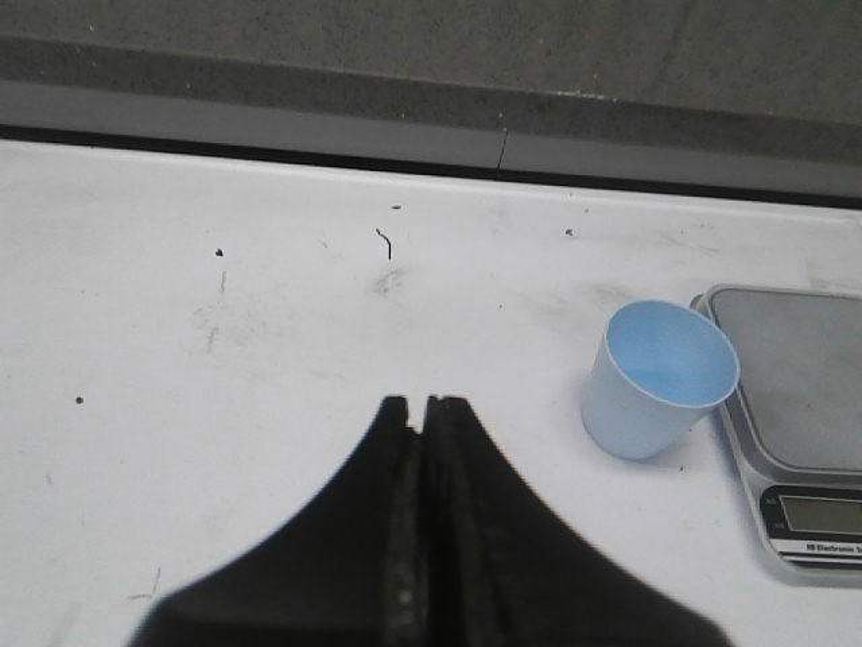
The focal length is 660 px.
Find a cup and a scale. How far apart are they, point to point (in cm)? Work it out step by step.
Cup: at (666, 367), depth ≈ 43.2 cm
Scale: at (791, 418), depth ≈ 41.1 cm
Difference across the image ≈ 7.5 cm
Depth difference = 43.2 - 41.1 = 2.1 cm
Distance = sqrt(difference across the image^2 + depth difference^2) = sqrt(7.5^2 + 2.1^2) = 7.8 cm
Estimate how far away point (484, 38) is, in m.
0.560
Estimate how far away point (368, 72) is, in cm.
50.7
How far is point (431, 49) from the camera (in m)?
0.539
